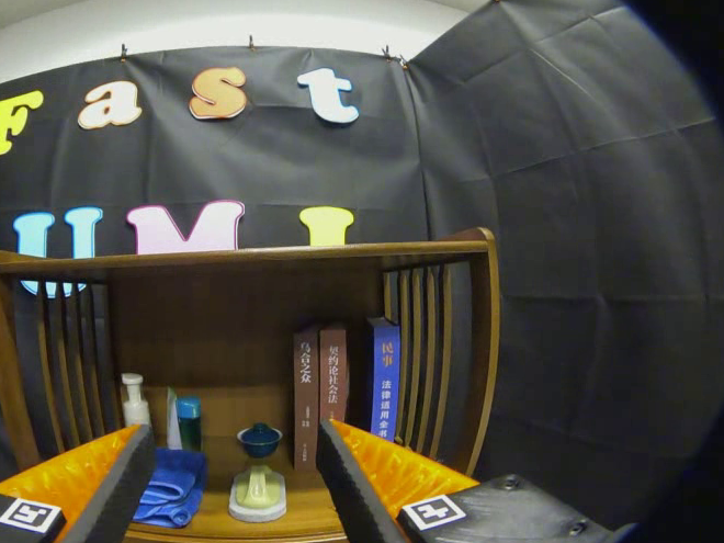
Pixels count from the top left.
The point at 384,365 sits 50.6 cm from the camera.
Looking through the camera, the point at 411,111 is about 125.6 cm away.
Comparing the point at 510,354 and the point at 420,372, the smaller distance from the camera belongs to the point at 420,372.
From the lens, the point at 416,140 is about 123.5 cm away.
From the lens, the point at 233,33 is about 107.6 cm away.
